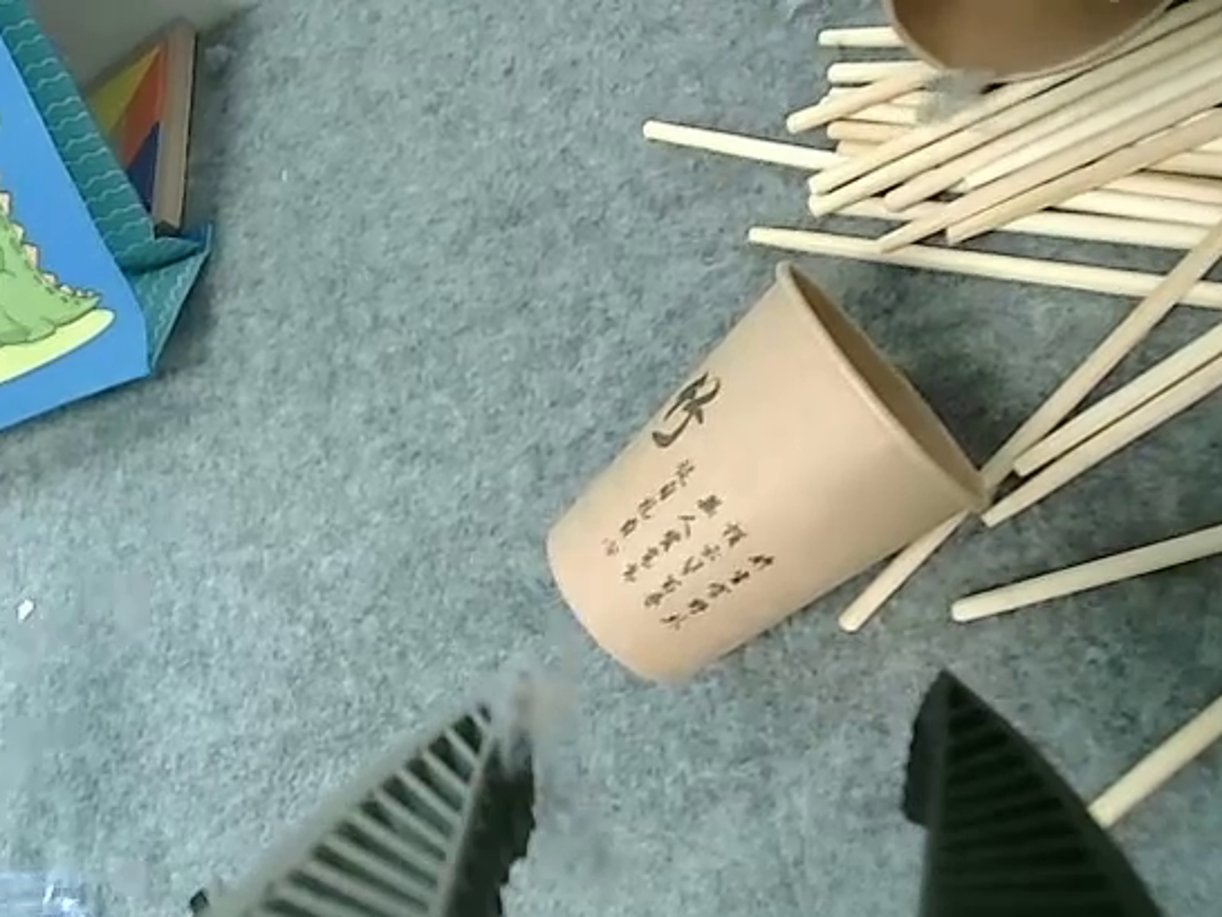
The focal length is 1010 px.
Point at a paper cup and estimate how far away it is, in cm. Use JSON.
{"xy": [792, 460], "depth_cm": 21.1}
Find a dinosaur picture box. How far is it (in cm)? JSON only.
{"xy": [21, 319], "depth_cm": 42.2}
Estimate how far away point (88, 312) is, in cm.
41.4
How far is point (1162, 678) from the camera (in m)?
0.227
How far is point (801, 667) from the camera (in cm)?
26.7
